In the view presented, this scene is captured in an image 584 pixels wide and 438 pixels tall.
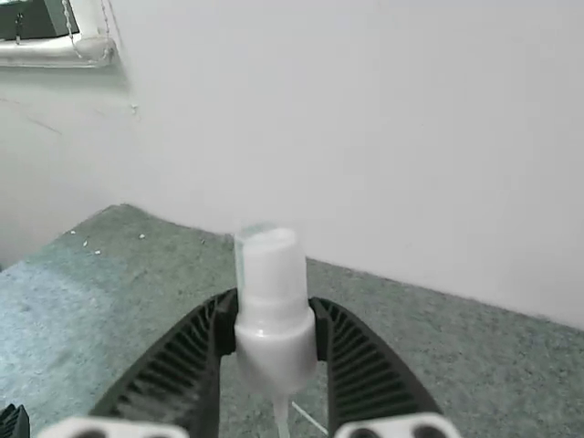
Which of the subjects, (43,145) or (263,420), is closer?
(263,420)

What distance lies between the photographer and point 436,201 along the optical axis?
15.41 inches

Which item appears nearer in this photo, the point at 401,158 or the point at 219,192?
the point at 401,158

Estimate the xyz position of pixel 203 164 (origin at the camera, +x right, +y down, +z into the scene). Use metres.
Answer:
(-0.109, -0.066, 0.528)

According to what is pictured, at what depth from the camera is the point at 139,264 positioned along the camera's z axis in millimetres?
549

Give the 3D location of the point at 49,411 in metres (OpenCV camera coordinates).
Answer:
(-0.227, 0.186, 0.392)

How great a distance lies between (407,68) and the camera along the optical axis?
0.351m

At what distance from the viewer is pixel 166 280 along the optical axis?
51.2cm

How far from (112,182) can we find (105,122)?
11.0cm

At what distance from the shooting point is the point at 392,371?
92mm

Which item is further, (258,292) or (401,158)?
(401,158)

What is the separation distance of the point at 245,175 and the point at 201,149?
0.071 m

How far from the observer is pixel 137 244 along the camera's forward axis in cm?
58.6

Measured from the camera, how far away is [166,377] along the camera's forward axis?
0.090 meters

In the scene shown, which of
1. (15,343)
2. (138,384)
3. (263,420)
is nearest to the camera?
(138,384)

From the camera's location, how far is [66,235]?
0.637 m

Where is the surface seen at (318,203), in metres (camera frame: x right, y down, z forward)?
(0.033, -0.015, 0.455)

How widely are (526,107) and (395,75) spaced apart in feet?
0.349

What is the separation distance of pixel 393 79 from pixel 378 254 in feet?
0.603

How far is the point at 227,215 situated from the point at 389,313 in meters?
0.251

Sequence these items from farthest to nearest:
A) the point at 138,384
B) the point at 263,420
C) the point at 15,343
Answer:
1. the point at 15,343
2. the point at 263,420
3. the point at 138,384

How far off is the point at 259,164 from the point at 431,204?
193 mm

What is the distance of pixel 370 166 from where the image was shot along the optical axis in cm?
40.4
